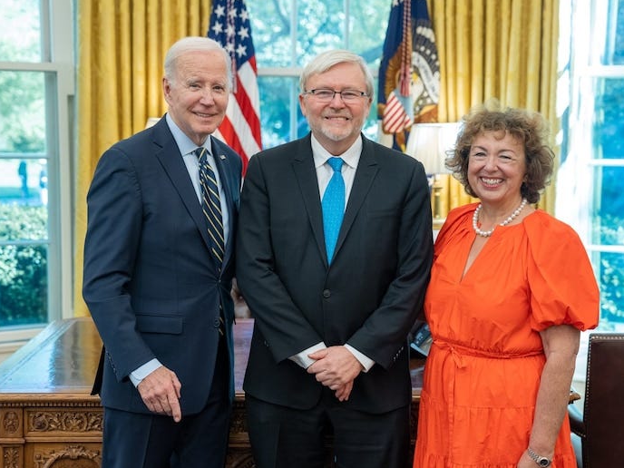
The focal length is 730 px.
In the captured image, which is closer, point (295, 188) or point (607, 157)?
point (295, 188)

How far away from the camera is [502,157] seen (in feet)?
6.03

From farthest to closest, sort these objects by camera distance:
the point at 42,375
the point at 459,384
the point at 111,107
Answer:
the point at 111,107
the point at 42,375
the point at 459,384

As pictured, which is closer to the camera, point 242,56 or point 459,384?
point 459,384

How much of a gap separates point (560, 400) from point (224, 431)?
34.0 inches

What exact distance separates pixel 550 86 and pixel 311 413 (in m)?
3.12

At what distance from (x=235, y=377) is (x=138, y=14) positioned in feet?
8.67

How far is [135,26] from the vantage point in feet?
13.8

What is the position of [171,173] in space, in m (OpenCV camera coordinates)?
(-0.35, -0.15, 1.83)

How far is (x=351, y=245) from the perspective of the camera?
1.86m

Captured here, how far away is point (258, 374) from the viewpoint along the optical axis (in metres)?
1.90

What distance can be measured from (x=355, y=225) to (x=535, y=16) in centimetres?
295

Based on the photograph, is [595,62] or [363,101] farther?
[595,62]

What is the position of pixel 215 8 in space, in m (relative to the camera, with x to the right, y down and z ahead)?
(-0.57, -1.32, 4.27)

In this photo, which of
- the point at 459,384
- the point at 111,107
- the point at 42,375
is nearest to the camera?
the point at 459,384

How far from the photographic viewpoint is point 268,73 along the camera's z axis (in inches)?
183

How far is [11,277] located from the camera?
439 cm

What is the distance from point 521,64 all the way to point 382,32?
0.92 m

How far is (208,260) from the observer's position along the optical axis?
1.85m

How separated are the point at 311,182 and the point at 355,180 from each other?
0.38 feet

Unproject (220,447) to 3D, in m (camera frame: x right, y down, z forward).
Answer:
(-0.24, 0.57, 1.94)

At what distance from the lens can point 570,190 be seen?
4.40m

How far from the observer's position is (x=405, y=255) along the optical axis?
1899mm
